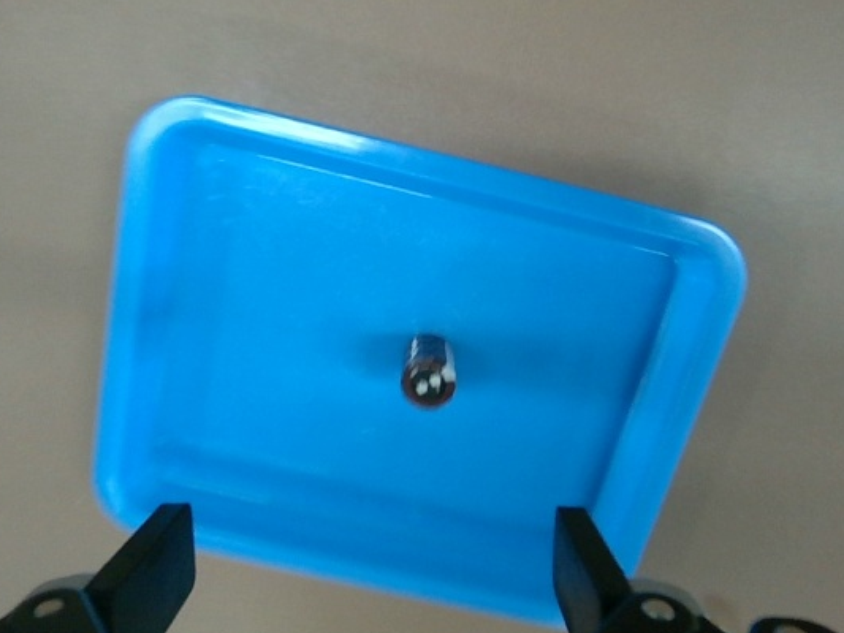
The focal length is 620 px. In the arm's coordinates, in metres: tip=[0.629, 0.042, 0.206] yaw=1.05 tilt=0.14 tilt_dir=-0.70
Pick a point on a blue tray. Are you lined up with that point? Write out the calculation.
Blue tray: at (288, 247)
Going straight down, the gripper lands at: (402, 335)
Error right in the picture ≈ -0.064 m
Error up in the picture ≈ 0.054 m
Picture right, in the arm's axes = (cos(yaw), sin(yaw)) = (cos(1.05), sin(1.05)) = (0.498, 0.867)
Picture up, in the arm's axes = (-sin(yaw), cos(yaw)) = (-0.867, 0.498)
Move = error right × picture right + error up × picture up = -0.064 × (0.498, 0.867) + 0.054 × (-0.867, 0.498) = (-0.079, -0.029) m
Target = tip + move = (0.629, 0.042) + (-0.079, -0.029) = (0.550, 0.013) m
Length of the move = √((-0.079)² + (-0.029)²) = 0.084 m
Lined up (within 0.02 m)? 0.084 ≥ 0.02, so no
